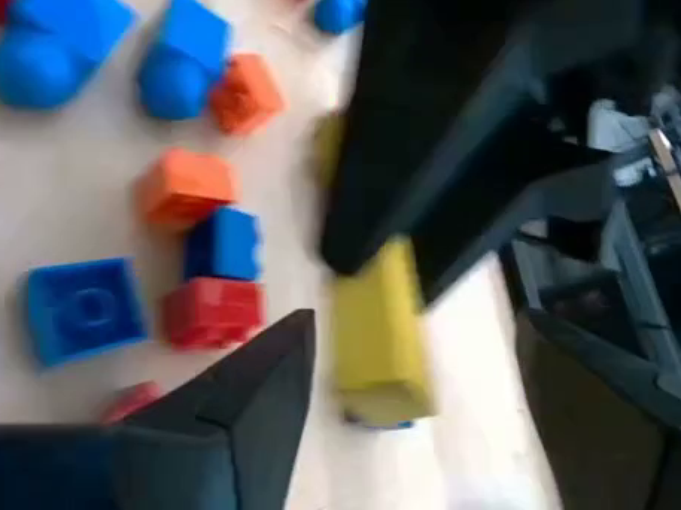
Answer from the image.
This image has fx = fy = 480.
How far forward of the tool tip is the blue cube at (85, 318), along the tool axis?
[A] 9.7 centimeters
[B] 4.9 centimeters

[B] 4.9 centimeters

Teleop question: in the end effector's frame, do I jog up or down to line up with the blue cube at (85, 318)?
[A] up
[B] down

[B] down

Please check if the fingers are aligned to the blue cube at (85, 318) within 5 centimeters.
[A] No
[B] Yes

[A] No

